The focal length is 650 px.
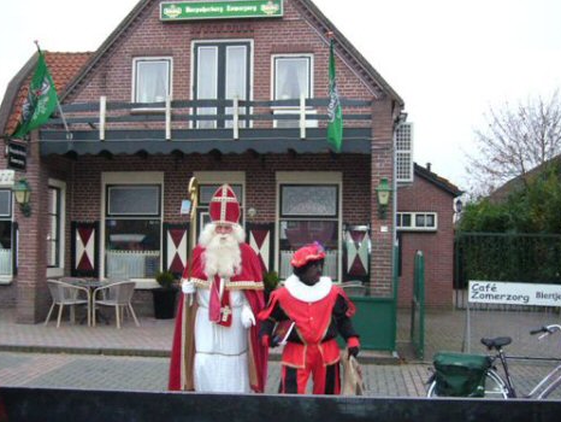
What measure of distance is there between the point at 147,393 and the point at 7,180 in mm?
12745

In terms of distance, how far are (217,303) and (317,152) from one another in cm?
798

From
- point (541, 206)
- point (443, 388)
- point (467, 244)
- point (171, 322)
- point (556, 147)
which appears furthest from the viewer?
point (556, 147)

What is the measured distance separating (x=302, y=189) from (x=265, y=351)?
29.5 ft

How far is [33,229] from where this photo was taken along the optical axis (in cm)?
1238

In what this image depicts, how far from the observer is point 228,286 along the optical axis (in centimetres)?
488

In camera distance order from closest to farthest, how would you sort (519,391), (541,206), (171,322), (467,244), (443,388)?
1. (443,388)
2. (519,391)
3. (467,244)
4. (171,322)
5. (541,206)

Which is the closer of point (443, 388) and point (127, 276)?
point (443, 388)

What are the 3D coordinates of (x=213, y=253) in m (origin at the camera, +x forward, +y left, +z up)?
(4.93, 0.51, -0.33)

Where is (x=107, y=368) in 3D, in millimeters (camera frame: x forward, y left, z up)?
(9015, 2434, -2213)

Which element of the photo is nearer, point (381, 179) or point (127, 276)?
point (381, 179)

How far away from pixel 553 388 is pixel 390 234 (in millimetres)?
5557

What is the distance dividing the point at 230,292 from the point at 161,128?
8.80 meters

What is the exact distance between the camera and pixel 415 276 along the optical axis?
10.6 meters

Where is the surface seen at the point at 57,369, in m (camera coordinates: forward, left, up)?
(8.90, 3.12, -2.21)

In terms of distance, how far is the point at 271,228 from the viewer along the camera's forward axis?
1375 cm

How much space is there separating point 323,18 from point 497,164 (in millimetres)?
19454

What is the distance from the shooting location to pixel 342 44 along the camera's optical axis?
13.7 m

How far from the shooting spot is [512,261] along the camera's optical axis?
10.9 m

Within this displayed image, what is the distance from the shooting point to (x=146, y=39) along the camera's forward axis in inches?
563

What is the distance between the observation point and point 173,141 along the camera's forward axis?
1221 cm

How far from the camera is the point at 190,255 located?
5.32 meters

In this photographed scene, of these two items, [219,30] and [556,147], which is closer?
[219,30]
